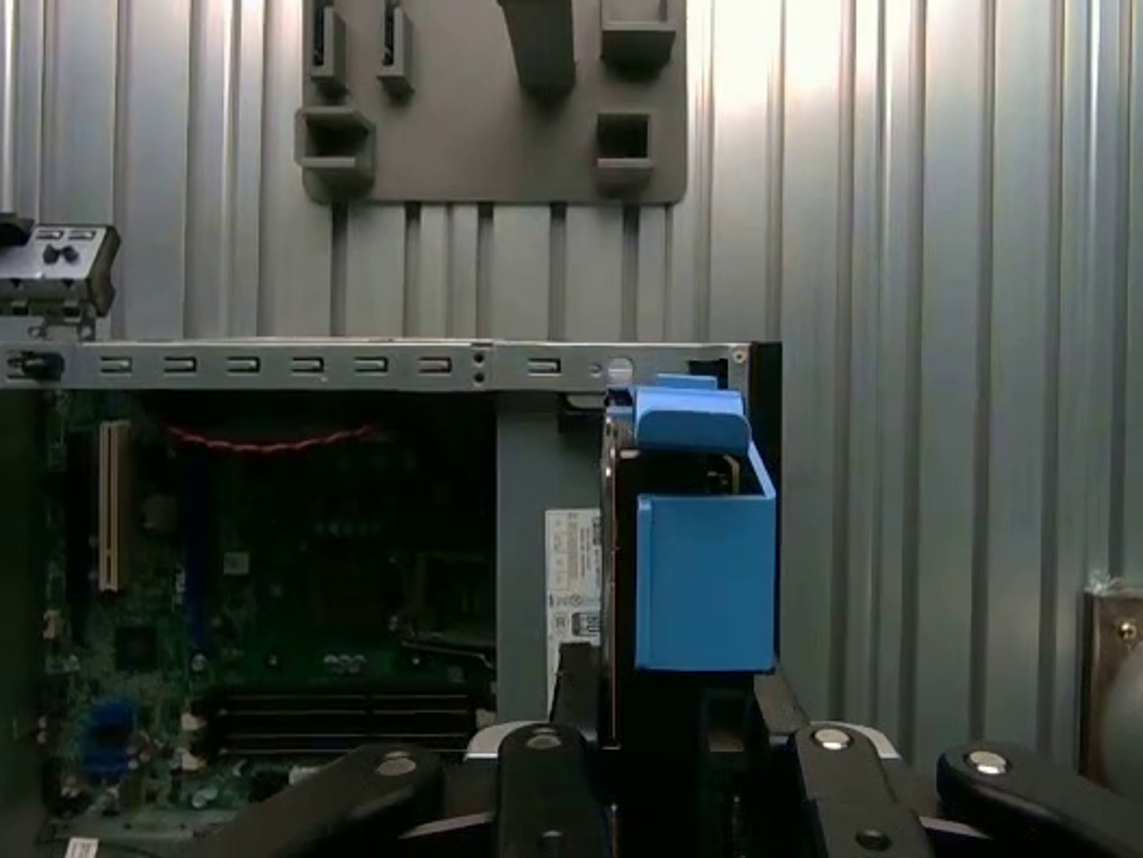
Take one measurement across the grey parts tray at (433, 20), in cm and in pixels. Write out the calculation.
Physical span ≈ 20.1 cm
Opposite edges: (305, 9), (683, 9)
Apparent span = 683 − 305 = 378 px
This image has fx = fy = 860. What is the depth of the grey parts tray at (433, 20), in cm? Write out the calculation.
Distance from the camera = focal length × physical span ÷ apparent span = 860 × 20.1 ÷ 378 = 45.7 cm
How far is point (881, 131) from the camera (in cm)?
48.1
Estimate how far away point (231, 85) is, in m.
0.47
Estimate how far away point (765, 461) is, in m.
0.30
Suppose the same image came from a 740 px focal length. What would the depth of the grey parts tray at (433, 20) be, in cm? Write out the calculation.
Distance from the camera = focal length × physical span ÷ apparent span = 740 × 20.1 ÷ 378 = 39.3 cm
